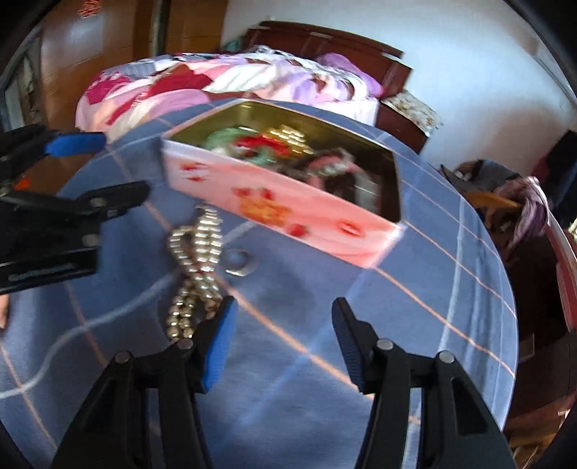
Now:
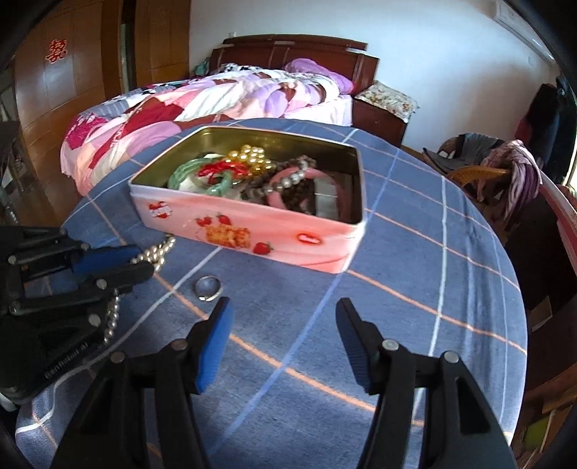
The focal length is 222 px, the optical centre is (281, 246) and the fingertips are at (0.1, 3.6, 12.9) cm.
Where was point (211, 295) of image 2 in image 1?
[238, 269]
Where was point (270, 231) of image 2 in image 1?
[312, 214]
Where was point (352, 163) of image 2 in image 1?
[382, 165]
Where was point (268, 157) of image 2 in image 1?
[306, 141]
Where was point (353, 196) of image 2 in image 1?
[387, 197]
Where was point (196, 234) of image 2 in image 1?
[229, 204]
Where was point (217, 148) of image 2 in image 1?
[254, 123]
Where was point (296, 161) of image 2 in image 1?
[337, 151]
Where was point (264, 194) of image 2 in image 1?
[303, 176]
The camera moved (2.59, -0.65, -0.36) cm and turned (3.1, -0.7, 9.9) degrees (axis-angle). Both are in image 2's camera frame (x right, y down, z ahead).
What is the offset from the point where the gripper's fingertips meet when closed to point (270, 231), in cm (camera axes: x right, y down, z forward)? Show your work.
Match in image 1: (312, 214)
Lens distortion: small
With the camera's turn undone = (312, 214) rotated by (-3.1, 0.7, -9.9) degrees = (310, 221)
Shift in x = 310 - 270 = 40 px
Pixels from centre = 310 - 281 = 29 px
Depth = (focal length × move right - pixels from centre × move ahead) / shift = (222 × 2.59 - 29 × (-0.36)) / 40 = (574.98 - (-10.44)) / 40 = 585.42 / 40 = 14.6 cm
Right of the camera = (x - centre x) × depth / focal length = (270 - 281) × 14.6 / 222 = -0.7 cm
Down from the camera = (y - centre y) × depth / focal length = (231 - 246) × 14.6 / 222 = -1.0 cm
From the fingertips = (right, down, depth) - fingertips = (-0.7, -1.0, 14.6) - (0.1, 3.6, 12.9) = (-0.8, -4.6, 1.7) cm
Between the fingers? no
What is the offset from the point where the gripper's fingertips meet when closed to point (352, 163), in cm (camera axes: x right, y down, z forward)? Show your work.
Match in image 1: (382, 165)
Lens distortion: too large to triangulate
Estimated depth ≈ 23.0 cm
Right of the camera ≈ 8.1 cm
Down from the camera ≈ -9.4 cm
From the fingertips = (right, down, depth) - fingertips = (8.1, -9.4, 23.0) - (0.1, 3.6, 12.9) = (8.0, -13.0, 10.1) cm
Between the fingers? no
